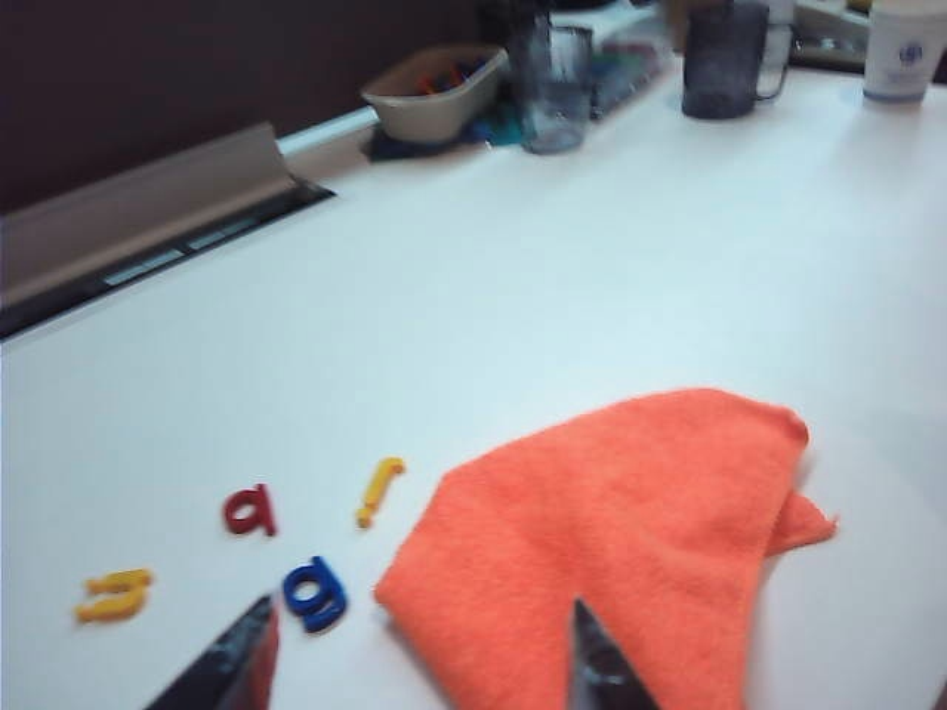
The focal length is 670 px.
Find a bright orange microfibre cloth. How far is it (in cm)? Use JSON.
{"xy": [645, 506], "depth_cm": 29.4}
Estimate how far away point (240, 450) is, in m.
0.371
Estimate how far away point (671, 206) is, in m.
0.546
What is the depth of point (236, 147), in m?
0.633
